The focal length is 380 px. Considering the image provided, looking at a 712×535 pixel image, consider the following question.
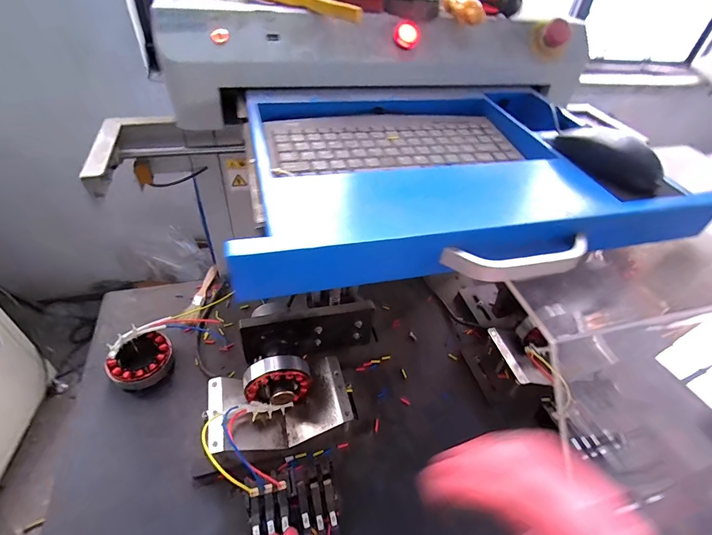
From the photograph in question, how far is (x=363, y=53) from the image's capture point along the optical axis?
473 millimetres

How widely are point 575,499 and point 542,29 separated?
1.898 ft

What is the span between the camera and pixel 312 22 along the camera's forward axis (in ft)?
1.501

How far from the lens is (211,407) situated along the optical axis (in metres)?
0.489

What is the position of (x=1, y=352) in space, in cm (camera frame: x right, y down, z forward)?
(-101.7, 24.5, 108.4)

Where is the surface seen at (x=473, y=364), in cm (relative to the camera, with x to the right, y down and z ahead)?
(19.7, 16.3, 63.4)

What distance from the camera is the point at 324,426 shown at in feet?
1.645

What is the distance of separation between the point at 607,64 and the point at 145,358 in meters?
1.788

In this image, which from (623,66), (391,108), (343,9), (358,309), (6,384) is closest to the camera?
(343,9)

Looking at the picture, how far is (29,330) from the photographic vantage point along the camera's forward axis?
142.6 cm

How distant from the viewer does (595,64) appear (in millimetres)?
1459

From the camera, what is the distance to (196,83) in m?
0.455

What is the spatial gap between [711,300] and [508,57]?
1316 mm

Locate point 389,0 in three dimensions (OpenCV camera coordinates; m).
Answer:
(0.045, -0.353, 0.500)

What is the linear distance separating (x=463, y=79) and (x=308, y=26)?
22.2cm

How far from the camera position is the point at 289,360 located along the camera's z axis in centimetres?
50.3

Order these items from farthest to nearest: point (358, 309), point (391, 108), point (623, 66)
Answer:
1. point (623, 66)
2. point (358, 309)
3. point (391, 108)

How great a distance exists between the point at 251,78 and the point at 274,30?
0.202 feet

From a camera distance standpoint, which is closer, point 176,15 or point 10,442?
point 176,15

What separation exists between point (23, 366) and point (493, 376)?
1355 mm

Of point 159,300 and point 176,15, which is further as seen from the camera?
point 159,300

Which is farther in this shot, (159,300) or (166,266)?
(166,266)

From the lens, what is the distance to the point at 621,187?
0.388 meters
